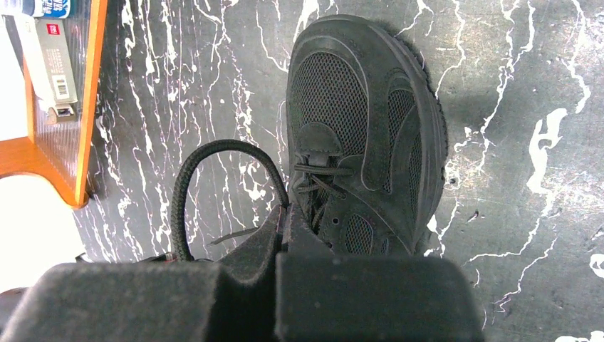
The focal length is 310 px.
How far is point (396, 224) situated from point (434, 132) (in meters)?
0.064

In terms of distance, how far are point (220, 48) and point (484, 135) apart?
0.787 feet

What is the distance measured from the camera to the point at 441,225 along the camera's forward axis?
0.234m

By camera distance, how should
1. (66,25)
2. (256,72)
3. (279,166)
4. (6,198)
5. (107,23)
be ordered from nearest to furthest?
(256,72) → (279,166) → (107,23) → (66,25) → (6,198)

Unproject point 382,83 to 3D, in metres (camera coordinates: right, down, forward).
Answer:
(0.045, -0.052, 0.174)

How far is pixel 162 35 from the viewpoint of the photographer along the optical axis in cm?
33.5

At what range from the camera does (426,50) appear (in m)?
0.201

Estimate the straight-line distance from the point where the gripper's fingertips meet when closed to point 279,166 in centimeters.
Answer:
15.8

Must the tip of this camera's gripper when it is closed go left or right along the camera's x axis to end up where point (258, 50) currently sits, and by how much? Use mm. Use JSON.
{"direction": "left", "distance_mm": 31}

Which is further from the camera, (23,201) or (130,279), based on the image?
(23,201)

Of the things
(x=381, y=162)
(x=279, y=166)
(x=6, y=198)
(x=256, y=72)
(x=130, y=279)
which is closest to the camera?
(x=130, y=279)

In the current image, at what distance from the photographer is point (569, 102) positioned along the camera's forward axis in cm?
17.0

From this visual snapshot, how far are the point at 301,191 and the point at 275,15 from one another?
154 mm

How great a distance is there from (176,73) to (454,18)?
0.924 feet

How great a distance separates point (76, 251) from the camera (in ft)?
2.524

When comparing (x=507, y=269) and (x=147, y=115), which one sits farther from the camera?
(x=147, y=115)

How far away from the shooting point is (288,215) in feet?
0.412

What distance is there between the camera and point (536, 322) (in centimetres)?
21.9

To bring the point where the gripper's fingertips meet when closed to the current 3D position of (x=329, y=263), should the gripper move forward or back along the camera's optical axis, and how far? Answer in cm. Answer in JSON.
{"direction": "back", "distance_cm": 11.5}

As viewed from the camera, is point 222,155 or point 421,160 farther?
point 222,155

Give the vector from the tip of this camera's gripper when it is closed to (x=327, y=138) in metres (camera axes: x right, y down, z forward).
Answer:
(0.023, -0.038, 0.032)

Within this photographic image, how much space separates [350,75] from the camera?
0.566 feet

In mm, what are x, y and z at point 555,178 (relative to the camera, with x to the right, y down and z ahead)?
(154, 3, 185)

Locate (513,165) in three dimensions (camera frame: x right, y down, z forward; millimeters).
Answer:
(135, -5, 195)

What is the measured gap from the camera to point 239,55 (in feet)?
0.938

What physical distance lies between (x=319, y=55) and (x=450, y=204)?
0.142 metres

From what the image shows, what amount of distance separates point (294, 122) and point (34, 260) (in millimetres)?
821
